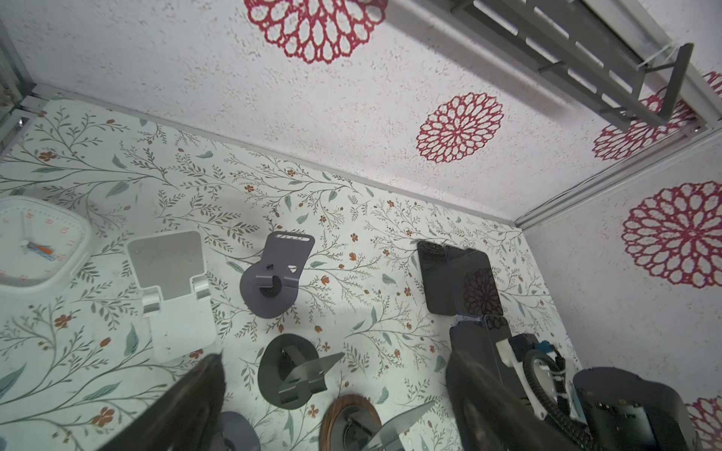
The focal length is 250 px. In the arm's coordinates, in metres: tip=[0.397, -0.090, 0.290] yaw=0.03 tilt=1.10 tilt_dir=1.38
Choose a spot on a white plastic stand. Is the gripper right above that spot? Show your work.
White plastic stand: pixel (166, 254)
Where the gripper would land: (252, 389)
Gap right in the image ≈ -0.112 m
Gap up in the image ≈ 0.102 m
Image right, in the arm's axes = (cos(yaw), sin(yaw)) = (cos(0.03), sin(0.03)) = (1.000, 0.030)
Image up, in the arm's axes = (-sin(yaw), cos(yaw)) = (-0.030, 1.000)
Move = gap right × image right + gap up × image up = -0.112 × (1.000, 0.030) + 0.102 × (-0.030, 1.000) = (-0.115, 0.099) m
Goal = tip + move = (0.397, -0.090) + (-0.115, 0.099) = (0.282, 0.009) m
Distance to move = √((-0.115)² + 0.099²) = 0.152 m
Lined up (within 0.02 m)? 0.152 ≥ 0.02, so no
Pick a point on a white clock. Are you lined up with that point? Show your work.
White clock: pixel (46, 235)
Where the gripper would land: (252, 389)
Gap right in the image ≈ -0.242 m
Gap up in the image ≈ 0.127 m
Image right, in the arm's axes = (cos(yaw), sin(yaw)) = (cos(0.03), sin(0.03)) = (1.000, 0.030)
Image up, in the arm's axes = (-sin(yaw), cos(yaw)) = (-0.030, 1.000)
Move = gap right × image right + gap up × image up = -0.242 × (1.000, 0.030) + 0.127 × (-0.030, 1.000) = (-0.246, 0.120) m
Goal = tip + move = (0.397, -0.090) + (-0.246, 0.120) = (0.151, 0.030) m
Distance to move = √((-0.246)² + 0.120²) = 0.274 m
Lined up (within 0.02 m)? 0.274 ≥ 0.02, so no
